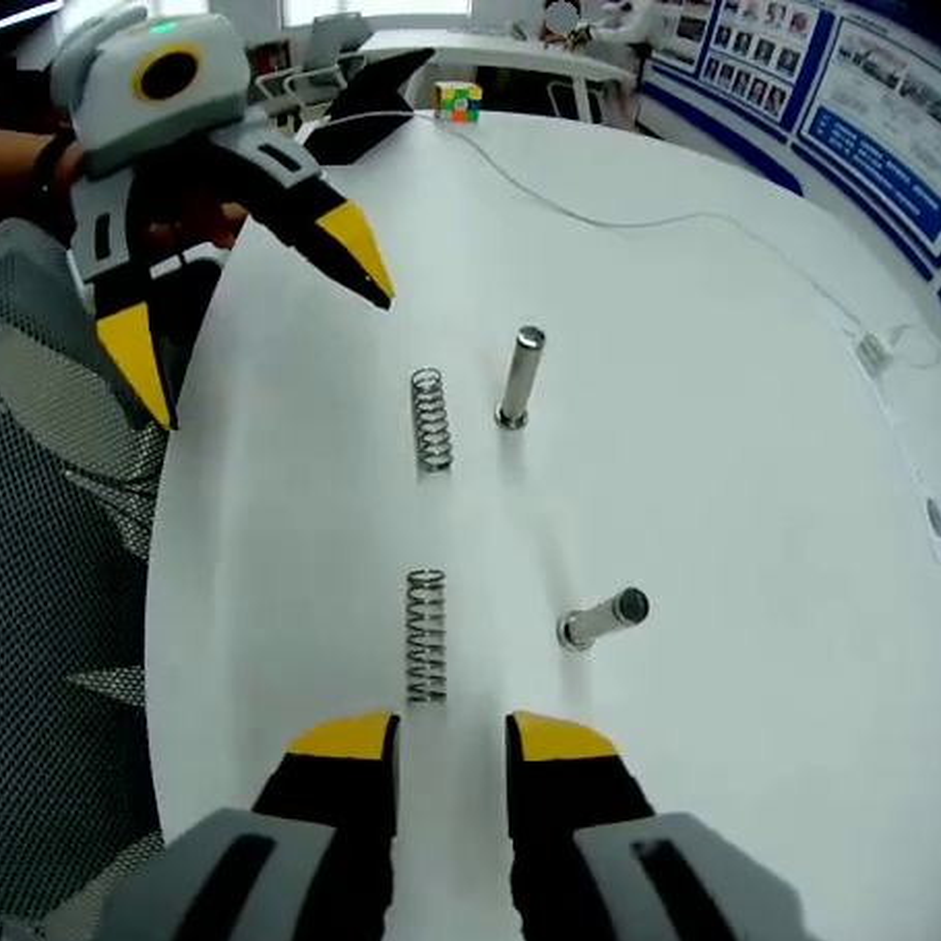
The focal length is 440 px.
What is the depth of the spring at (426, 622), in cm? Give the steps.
Real size: about 5.4 cm
Edges: (426, 569), (426, 702)
Size in the image = 702 - 569 = 133 px
Depth = focal length * real size / size in the image = 440 * 5.4 / 133 = 17.9 cm
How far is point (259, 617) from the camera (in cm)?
16.9
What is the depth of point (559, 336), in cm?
23.9
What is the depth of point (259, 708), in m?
0.15
